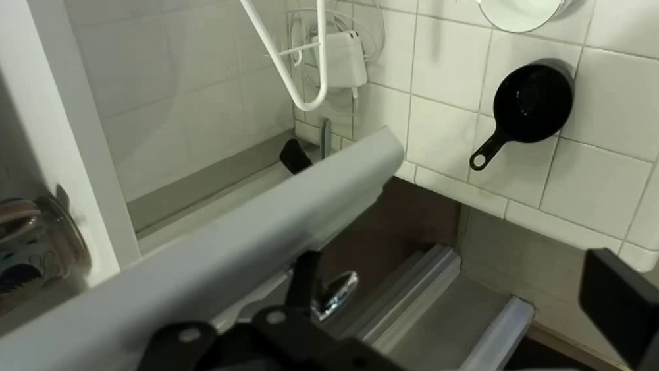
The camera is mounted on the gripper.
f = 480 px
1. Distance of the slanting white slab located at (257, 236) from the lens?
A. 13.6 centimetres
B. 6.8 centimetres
A.
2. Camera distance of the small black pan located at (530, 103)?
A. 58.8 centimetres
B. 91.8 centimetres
A.
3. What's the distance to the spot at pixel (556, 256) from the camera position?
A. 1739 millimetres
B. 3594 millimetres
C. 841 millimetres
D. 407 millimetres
A.
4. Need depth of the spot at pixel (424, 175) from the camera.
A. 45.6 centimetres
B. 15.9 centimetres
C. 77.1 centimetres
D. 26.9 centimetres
C.
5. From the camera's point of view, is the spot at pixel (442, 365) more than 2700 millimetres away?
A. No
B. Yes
A.
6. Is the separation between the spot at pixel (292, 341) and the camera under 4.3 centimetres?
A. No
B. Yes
A.
